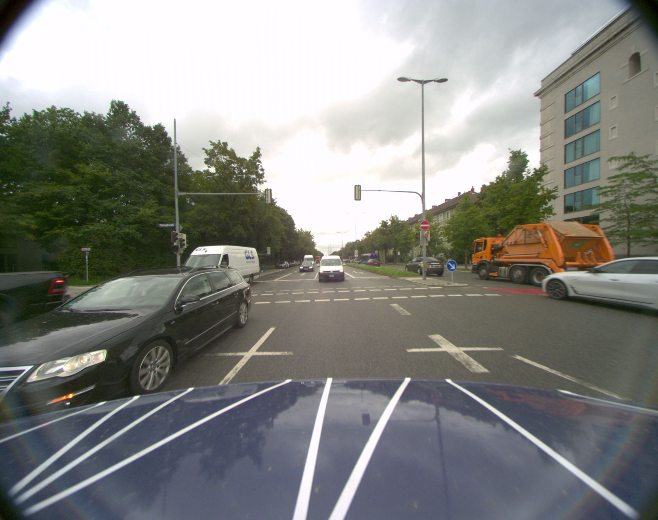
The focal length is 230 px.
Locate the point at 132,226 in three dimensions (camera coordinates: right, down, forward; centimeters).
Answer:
(-1559, -284, 1823)

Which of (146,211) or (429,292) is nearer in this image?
(429,292)

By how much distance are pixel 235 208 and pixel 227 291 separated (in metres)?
20.5

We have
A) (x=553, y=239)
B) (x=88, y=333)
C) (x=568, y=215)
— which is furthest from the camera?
(x=568, y=215)

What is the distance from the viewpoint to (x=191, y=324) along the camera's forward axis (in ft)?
11.2

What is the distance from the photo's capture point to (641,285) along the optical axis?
5687 mm

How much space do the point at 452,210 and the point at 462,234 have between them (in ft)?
93.4

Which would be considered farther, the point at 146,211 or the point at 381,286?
the point at 146,211

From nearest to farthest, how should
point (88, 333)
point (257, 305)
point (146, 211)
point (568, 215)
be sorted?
point (88, 333), point (257, 305), point (146, 211), point (568, 215)

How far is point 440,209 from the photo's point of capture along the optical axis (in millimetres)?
59820

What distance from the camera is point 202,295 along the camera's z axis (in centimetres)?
410

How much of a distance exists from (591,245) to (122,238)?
28.0 metres

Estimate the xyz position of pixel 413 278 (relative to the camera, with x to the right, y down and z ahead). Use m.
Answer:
(5.97, 1.14, 16.59)

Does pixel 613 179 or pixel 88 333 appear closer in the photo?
pixel 88 333

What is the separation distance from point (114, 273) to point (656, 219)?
137 feet

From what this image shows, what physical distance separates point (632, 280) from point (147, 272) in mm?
28557

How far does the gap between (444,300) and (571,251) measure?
265 inches

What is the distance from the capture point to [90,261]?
16.3 meters

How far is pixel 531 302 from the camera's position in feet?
26.5

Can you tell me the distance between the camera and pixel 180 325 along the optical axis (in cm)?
324

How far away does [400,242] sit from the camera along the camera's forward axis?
48092mm

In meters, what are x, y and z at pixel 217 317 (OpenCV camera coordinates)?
(-2.07, 1.01, 4.23)

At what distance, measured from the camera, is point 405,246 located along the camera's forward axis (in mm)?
47424
